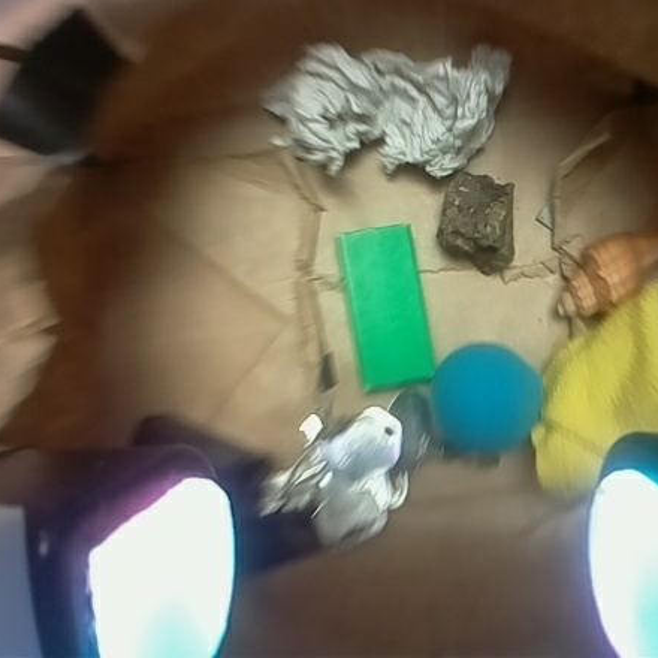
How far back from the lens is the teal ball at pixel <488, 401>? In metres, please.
0.18
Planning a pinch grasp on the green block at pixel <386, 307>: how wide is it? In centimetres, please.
3
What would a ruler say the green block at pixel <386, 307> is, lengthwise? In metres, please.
0.06
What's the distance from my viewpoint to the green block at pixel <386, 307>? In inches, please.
8
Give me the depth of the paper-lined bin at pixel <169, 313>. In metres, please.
0.20
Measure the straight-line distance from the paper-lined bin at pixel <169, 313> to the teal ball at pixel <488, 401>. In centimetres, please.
13
